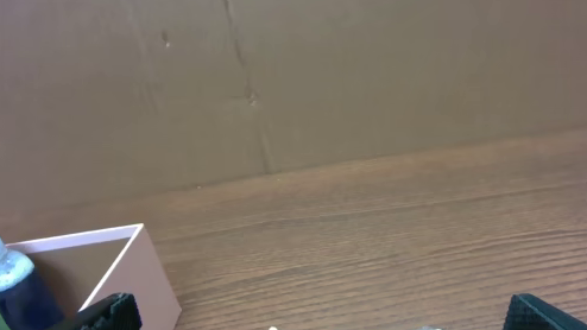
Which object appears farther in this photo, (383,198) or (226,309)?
(383,198)

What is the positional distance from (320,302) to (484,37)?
446 millimetres

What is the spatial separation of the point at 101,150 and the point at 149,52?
0.609 feet

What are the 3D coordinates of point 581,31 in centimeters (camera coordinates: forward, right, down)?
(53.6, 41.9, -19.5)

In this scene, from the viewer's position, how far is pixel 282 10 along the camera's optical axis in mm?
548

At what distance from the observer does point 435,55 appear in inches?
22.08

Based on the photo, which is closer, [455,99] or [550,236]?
[550,236]

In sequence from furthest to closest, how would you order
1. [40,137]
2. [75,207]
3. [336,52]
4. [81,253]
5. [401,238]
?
[75,207]
[40,137]
[336,52]
[401,238]
[81,253]

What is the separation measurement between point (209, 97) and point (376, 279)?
0.38m

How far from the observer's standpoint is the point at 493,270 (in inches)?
13.57

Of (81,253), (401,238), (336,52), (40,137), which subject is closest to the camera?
(81,253)

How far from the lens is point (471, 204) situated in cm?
45.0

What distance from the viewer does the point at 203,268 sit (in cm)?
44.2

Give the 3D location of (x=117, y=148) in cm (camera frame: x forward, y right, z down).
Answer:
(64.6, -28.6, -2.6)

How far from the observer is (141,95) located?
608 millimetres

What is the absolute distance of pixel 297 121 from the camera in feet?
2.01

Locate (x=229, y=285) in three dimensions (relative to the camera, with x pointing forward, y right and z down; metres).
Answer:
(0.406, -0.066, 0.127)

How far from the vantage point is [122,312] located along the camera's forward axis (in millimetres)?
93

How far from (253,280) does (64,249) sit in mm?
178

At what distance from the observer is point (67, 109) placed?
0.62 meters

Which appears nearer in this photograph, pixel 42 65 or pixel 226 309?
pixel 226 309

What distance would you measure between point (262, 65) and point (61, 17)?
0.29m

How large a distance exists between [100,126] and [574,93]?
0.75 metres
